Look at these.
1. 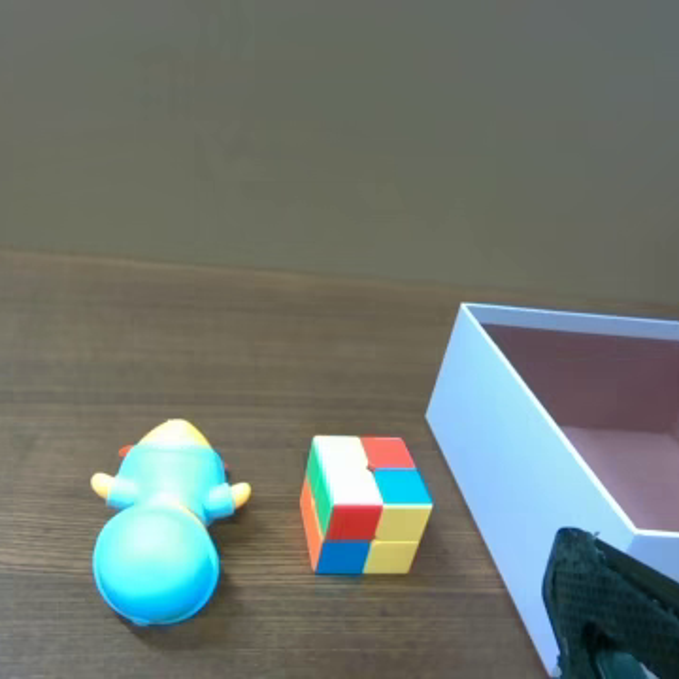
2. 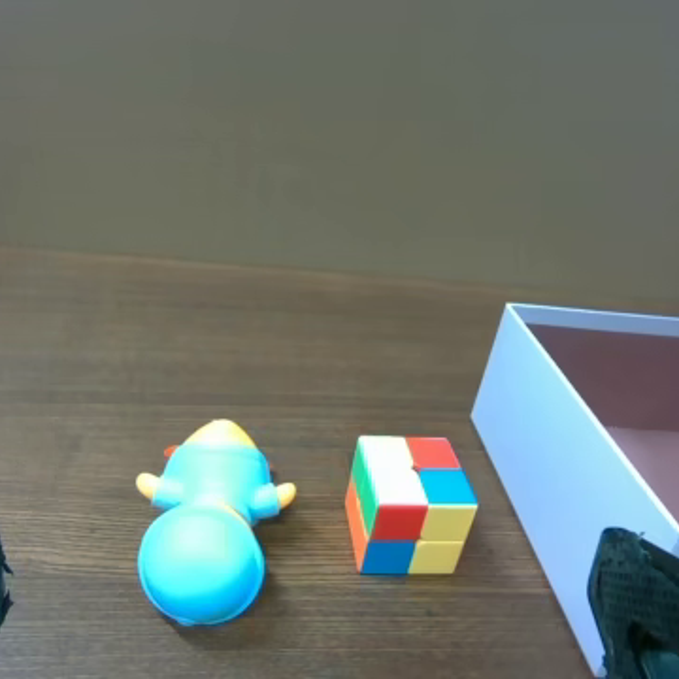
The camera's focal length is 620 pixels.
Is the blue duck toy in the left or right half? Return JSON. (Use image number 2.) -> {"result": "left"}
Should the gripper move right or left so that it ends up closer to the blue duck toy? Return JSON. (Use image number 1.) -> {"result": "left"}
